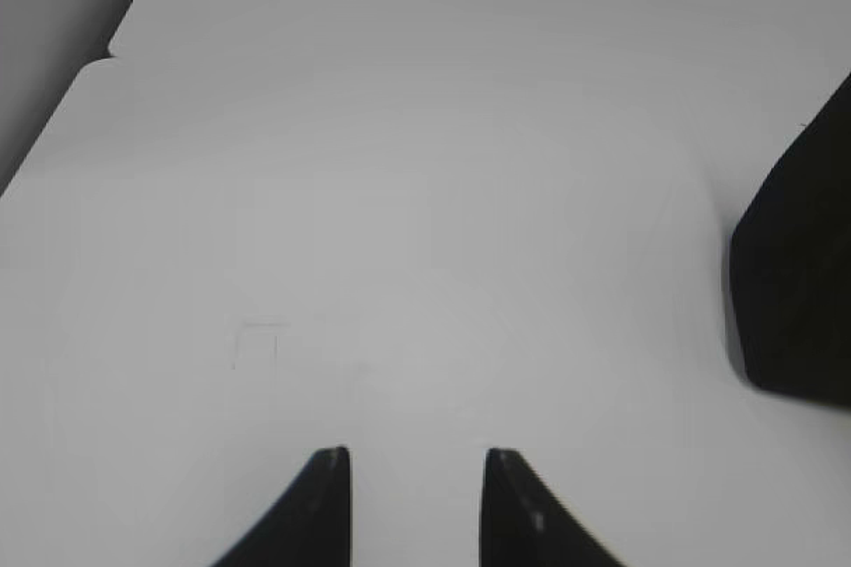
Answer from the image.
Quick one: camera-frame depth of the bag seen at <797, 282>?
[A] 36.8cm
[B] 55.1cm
[A] 36.8cm
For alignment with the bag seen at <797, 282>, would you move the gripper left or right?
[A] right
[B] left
[A] right
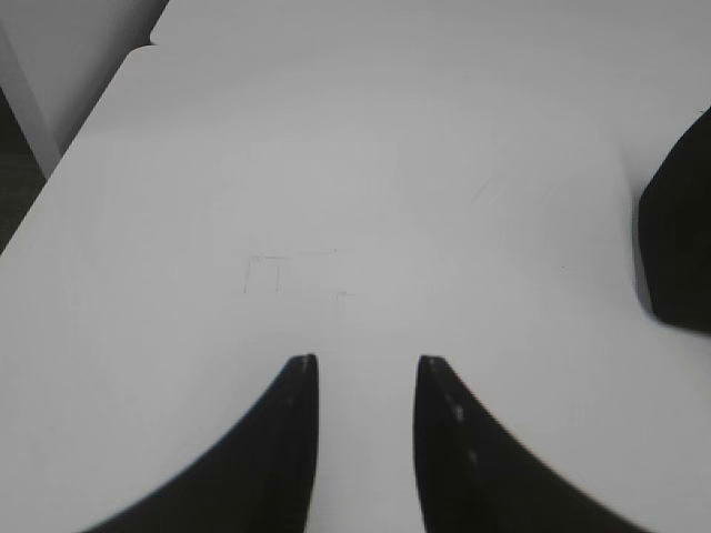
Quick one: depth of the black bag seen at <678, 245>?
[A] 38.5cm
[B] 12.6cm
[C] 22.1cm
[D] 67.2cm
[A] 38.5cm
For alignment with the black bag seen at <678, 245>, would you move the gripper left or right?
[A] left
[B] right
[B] right
